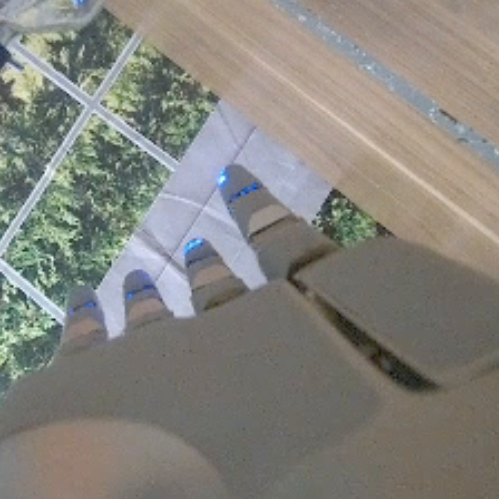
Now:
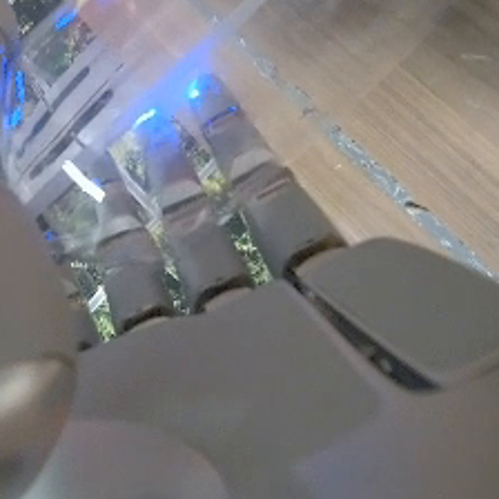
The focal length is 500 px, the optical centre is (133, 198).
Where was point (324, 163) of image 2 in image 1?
out of view
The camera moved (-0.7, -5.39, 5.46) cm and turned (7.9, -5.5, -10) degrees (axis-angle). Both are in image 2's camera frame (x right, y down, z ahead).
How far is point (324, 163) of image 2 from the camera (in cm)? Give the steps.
Same point in image 1: out of view, so can't triangulate
Depth by eye ≈ 28.9 cm
